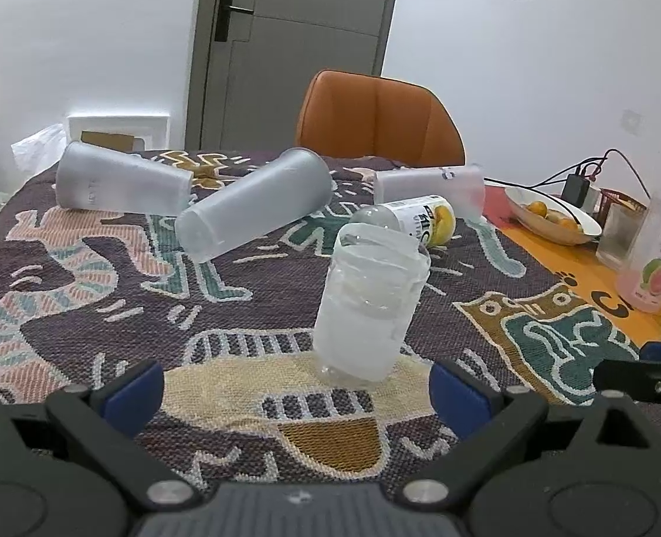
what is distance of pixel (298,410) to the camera about 27.6 cm
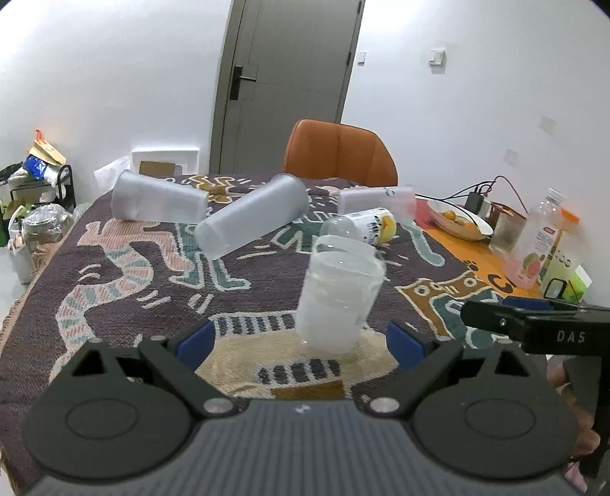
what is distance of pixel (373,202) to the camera about 53.8 cm
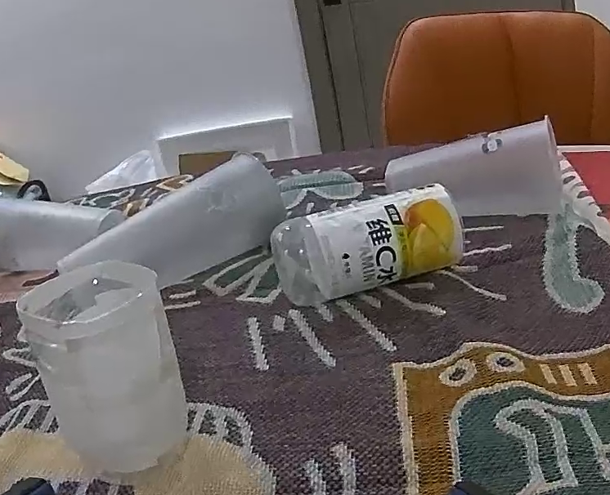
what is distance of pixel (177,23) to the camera about 183.0 cm
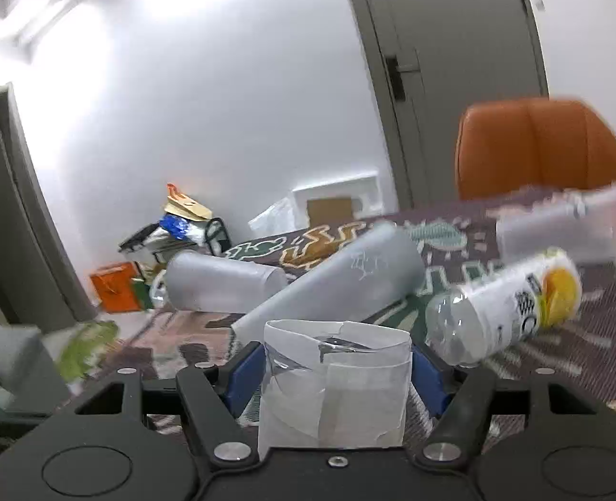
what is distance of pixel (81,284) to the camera about 236.8 cm
